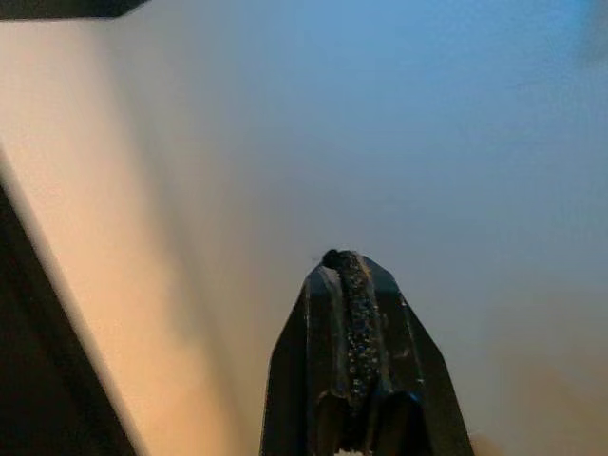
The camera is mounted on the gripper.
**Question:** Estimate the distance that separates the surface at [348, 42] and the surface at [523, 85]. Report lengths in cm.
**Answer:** 11.8

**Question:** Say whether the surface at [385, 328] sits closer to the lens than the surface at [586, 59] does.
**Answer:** yes

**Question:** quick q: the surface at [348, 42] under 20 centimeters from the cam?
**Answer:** no

